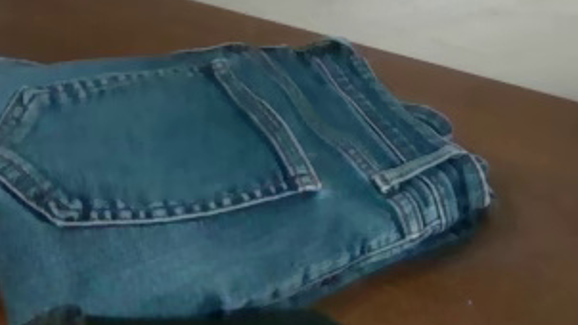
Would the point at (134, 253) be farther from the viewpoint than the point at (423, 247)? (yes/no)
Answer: no
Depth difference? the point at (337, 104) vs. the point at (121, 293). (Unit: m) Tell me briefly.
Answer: 0.141 m farther.
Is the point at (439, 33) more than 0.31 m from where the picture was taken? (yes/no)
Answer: yes
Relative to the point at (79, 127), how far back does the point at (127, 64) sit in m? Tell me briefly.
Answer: by 0.058 m
